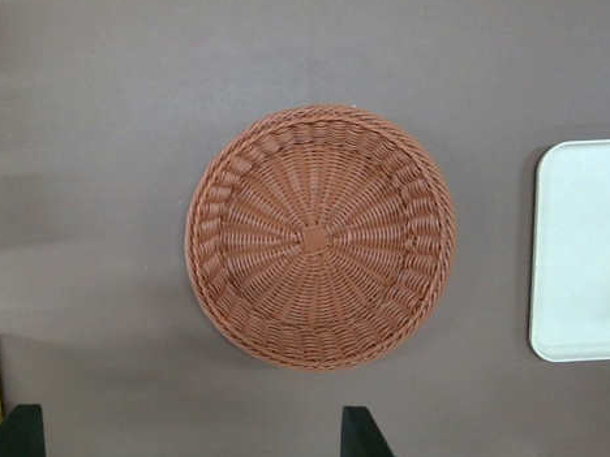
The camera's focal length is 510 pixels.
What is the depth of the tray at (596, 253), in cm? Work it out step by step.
True span ≈ 26.6 cm
Edges: (588, 141), (588, 360)
Span in pixels = 360 − 141 = 219 px
Distance = focal length × true span / span in pixels = 510 × 26.6 / 219 = 61.9 cm
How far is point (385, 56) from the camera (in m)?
0.572
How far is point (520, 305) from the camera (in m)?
0.615
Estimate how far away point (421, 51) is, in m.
0.570
